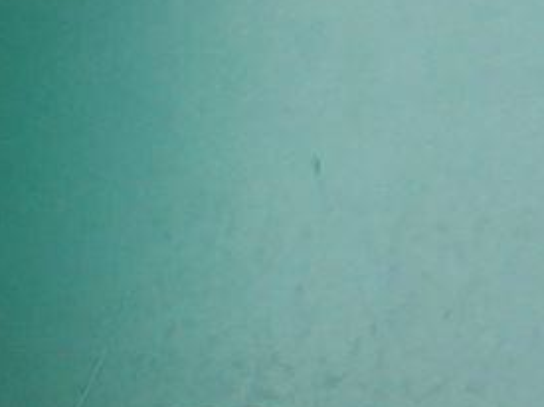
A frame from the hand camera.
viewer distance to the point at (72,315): 303 mm
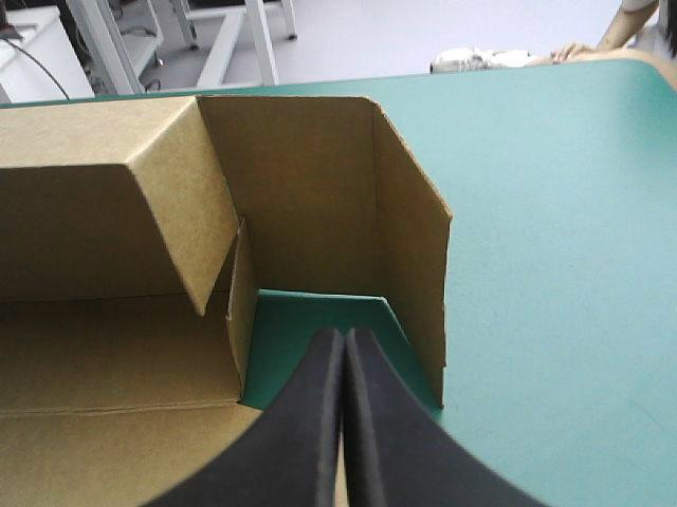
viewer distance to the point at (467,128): 572 mm
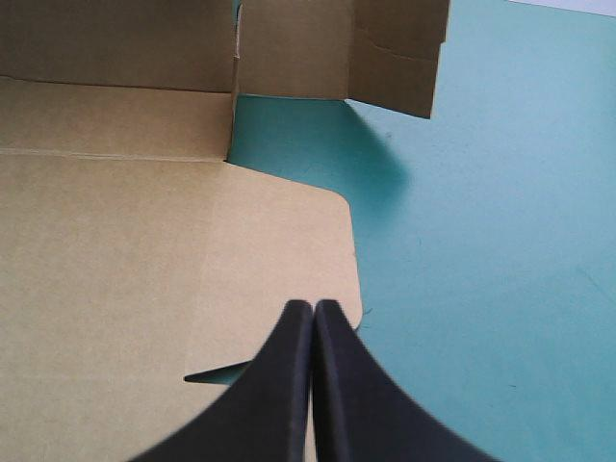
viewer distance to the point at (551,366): 275 mm
